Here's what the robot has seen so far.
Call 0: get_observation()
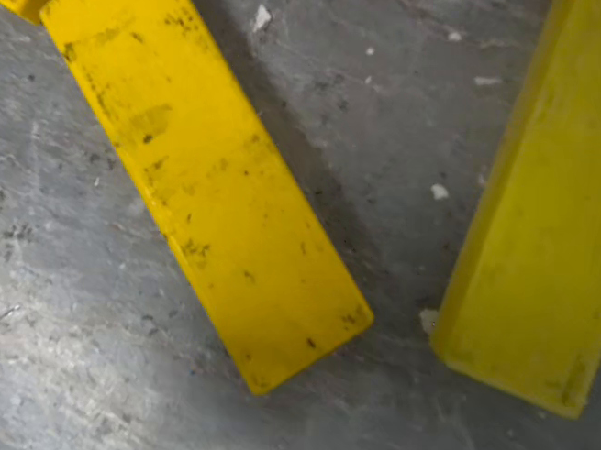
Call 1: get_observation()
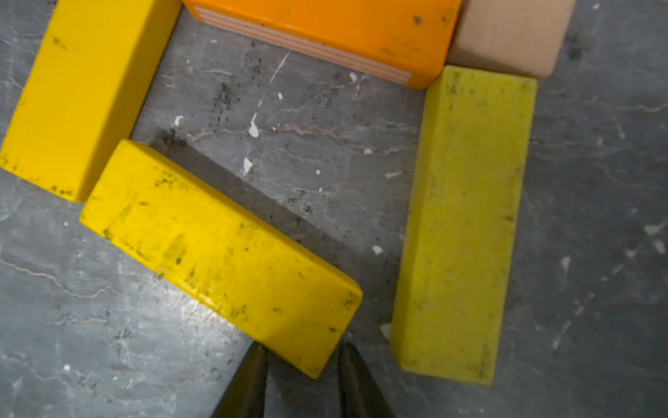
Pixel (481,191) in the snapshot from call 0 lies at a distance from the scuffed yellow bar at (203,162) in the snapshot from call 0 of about 6 cm.
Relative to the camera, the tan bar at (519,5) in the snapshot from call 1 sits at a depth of 9 cm.
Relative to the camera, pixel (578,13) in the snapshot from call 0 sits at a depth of 13 cm.
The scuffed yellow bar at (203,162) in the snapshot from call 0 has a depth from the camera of 13 cm.
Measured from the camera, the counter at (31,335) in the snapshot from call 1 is 9 cm away.
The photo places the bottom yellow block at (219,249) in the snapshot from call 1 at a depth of 8 cm.
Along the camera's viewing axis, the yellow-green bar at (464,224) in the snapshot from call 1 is 9 cm out.
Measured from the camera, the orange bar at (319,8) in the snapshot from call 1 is 8 cm away.
